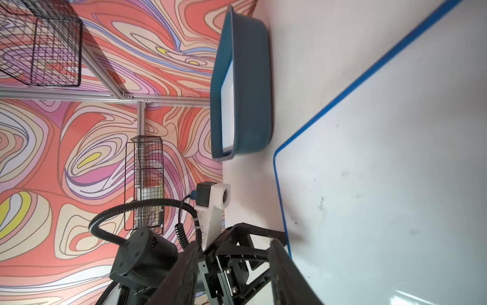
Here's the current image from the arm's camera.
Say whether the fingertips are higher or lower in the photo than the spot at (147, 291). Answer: Higher.
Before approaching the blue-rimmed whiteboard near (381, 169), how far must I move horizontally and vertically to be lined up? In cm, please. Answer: 10.8 centimeters to the right, then 2.0 centimeters up.
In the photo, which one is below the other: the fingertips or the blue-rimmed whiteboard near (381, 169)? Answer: The fingertips.
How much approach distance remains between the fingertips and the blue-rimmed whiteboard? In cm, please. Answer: About 4.7 centimeters.
